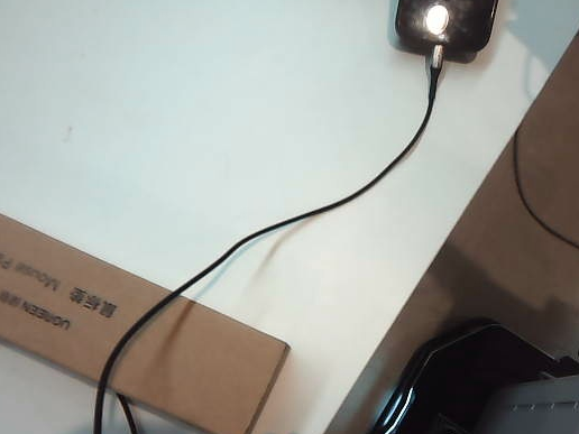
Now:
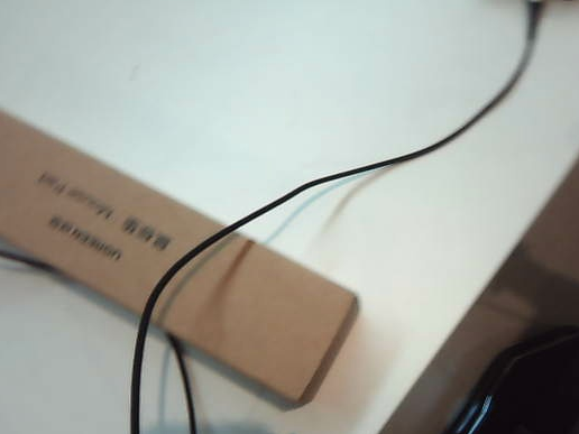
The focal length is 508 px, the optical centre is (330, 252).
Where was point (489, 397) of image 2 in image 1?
[411, 389]
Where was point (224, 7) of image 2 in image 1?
[150, 68]
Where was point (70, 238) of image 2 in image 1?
[19, 311]
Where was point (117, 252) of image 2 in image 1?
[66, 322]
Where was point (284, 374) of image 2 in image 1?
[227, 420]
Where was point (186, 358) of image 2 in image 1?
[133, 404]
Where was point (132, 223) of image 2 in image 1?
[79, 294]
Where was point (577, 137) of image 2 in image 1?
[466, 187]
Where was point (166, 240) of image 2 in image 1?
[112, 307]
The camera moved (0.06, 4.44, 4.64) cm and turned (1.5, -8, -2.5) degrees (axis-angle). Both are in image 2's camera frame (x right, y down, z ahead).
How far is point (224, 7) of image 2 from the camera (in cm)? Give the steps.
Same point in image 1: (150, 68)
Lens distortion: small
With the camera's turn undone = (150, 68) rotated by (-1.5, 8, 2.5) degrees = (235, 84)
Disparity in y = 84 - 7 = 77 px
Pixels from centre = 84 - 252 = -168 px
Depth = (focal length * move down - pixels from centre * move ahead) / disparity = (508 * 4.44 - (-168) * 4.64) / 77 = (2255.52 - (-779.52)) / 77 = 3035.04 / 77 = 39.4 cm
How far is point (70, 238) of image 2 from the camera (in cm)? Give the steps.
Same point in image 1: (19, 311)
Lens distortion: small
With the camera's turn undone = (19, 311) rotated by (-1.5, 8, 2.5) degrees = (106, 309)
Disparity in y = 309 - 238 = 71 px
Pixels from centre = 309 - 252 = 57 px
Depth = (focal length * move down - pixels from centre * move ahead) / disparity = (508 * 4.44 - 57 * 4.64) / 71 = (2255.52 - 264.48) / 71 = 1991.04 / 71 = 28.0 cm
